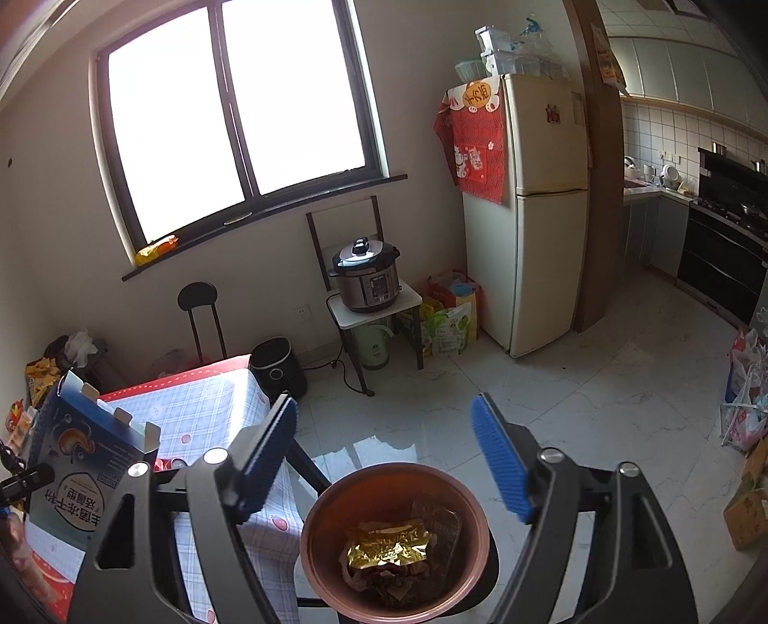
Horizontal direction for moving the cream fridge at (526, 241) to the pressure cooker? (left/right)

left

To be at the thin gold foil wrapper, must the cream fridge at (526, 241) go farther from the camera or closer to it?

closer

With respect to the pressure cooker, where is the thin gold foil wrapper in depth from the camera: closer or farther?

closer

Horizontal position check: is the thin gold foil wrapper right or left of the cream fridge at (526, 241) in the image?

left

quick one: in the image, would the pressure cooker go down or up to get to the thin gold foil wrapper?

down

